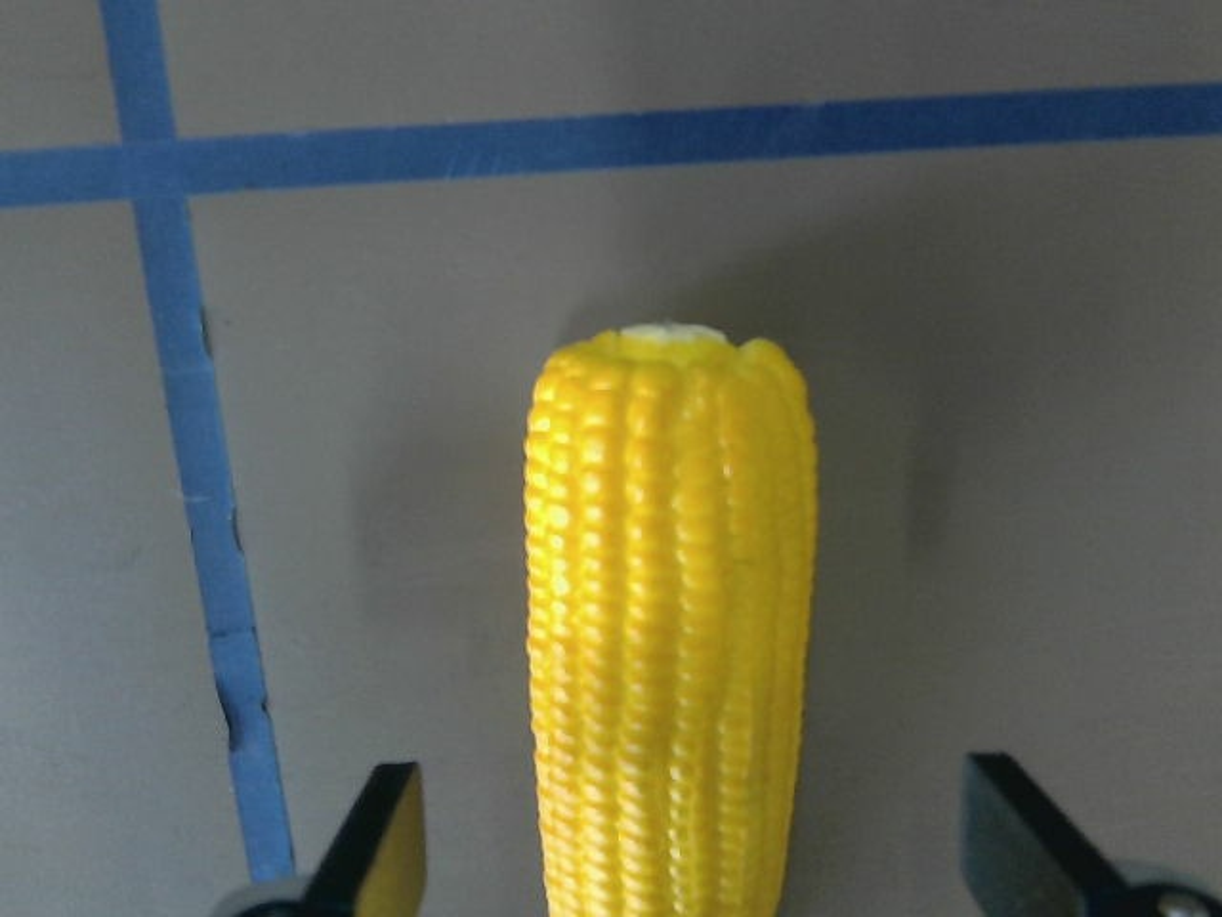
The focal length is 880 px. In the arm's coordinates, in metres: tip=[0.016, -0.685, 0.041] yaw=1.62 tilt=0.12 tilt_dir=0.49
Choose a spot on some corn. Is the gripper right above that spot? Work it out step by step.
Corn: pixel (669, 434)
Where the gripper would land: (684, 778)
Error right in the picture ≈ -0.004 m
Error up in the picture ≈ 0.065 m
Picture right, in the arm's axes = (cos(yaw), sin(yaw)) = (cos(1.62), sin(1.62)) = (-0.049, 0.999)
Picture up, in the arm's axes = (-sin(yaw), cos(yaw)) = (-0.999, -0.049)
Move = error right × picture right + error up × picture up = -0.004 × (-0.049, 0.999) + 0.065 × (-0.999, -0.049) = (-0.065, -0.007) m
New position = tip + move = (0.016, -0.685) + (-0.065, -0.007) = (-0.049, -0.692) m
Distance to move = √((-0.065)² + (-0.007)²) = 0.065 m
Lined up (within 0.02 m)? 0.065 ≥ 0.02, so no
